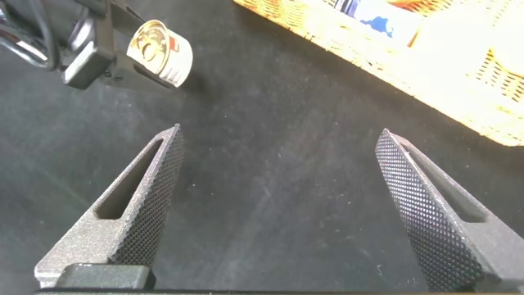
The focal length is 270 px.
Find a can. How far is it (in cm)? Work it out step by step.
Position in the image: (159, 48)
Edges: (136, 33), (189, 70)
Apparent size = sqrt((189 - 136)^2 + (70 - 33)^2) = 65 px
Physical size: about 6.9 cm
Distance from the camera = focal length * physical size / apparent size = 270 * 6.9 / 65 = 28.7 cm
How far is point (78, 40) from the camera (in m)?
0.199
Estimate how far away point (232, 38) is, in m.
0.335
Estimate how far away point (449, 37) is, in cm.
26.7
